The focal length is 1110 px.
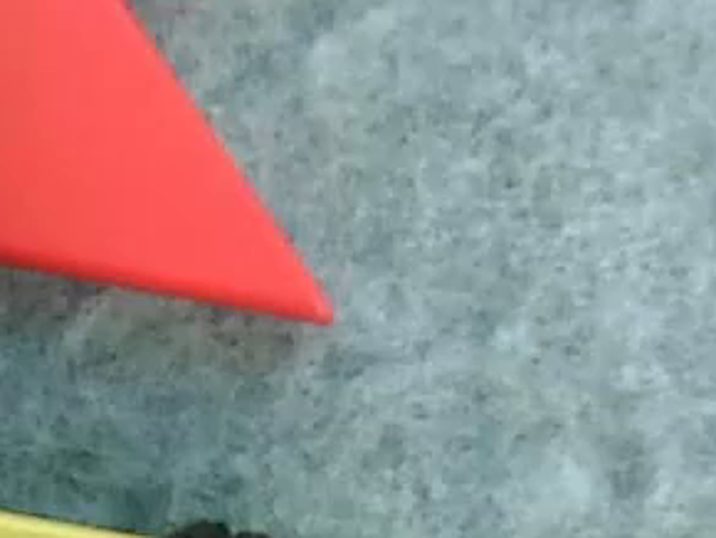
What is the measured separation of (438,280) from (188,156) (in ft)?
0.11

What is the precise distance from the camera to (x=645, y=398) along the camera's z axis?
0.454 ft

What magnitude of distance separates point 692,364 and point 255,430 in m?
0.06

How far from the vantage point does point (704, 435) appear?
0.451 ft

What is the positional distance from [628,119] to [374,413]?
0.05 m

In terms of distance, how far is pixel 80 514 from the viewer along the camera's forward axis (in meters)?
0.13

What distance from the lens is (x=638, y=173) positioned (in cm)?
14.4

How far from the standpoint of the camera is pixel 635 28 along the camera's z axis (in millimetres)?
148

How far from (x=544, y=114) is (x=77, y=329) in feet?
0.21

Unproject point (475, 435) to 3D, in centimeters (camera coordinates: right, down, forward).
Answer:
(1.4, 2.1, 13.7)

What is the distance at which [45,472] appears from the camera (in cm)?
13.4

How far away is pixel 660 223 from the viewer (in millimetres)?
143

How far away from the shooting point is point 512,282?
14.1 cm

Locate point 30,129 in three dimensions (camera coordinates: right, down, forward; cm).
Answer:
(-3.9, -1.7, 13.4)

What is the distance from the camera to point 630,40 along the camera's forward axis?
148 millimetres

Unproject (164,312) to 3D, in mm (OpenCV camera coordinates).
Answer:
(-24, 5, 139)

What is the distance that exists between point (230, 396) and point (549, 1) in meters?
0.07
